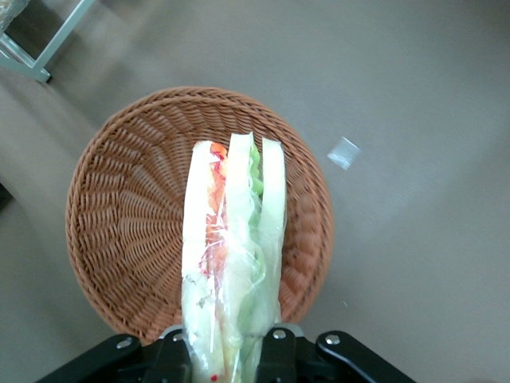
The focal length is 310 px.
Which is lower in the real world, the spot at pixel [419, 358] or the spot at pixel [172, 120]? The one that's lower is the spot at pixel [419, 358].
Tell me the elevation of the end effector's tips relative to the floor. The tool tip's height over the floor is 8.3 inches.
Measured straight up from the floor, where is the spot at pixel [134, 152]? Measured up from the floor, the spot at pixel [134, 152] is at 0.8 inches.
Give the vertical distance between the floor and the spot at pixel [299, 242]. Measured up from the floor, the spot at pixel [299, 242] is at 0.9 inches.
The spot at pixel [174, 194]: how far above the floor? Measured up from the floor, the spot at pixel [174, 194] is at 0.7 inches.
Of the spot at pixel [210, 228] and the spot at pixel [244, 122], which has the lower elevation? The one that's lower is the spot at pixel [244, 122].
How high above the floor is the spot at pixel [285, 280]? Measured up from the floor, the spot at pixel [285, 280] is at 1.0 inches.
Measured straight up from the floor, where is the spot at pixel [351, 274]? Relative to the floor, the height of the spot at pixel [351, 274] is 0.0 inches.
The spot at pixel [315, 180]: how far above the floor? Relative to the floor, the height of the spot at pixel [315, 180] is 2.3 inches.
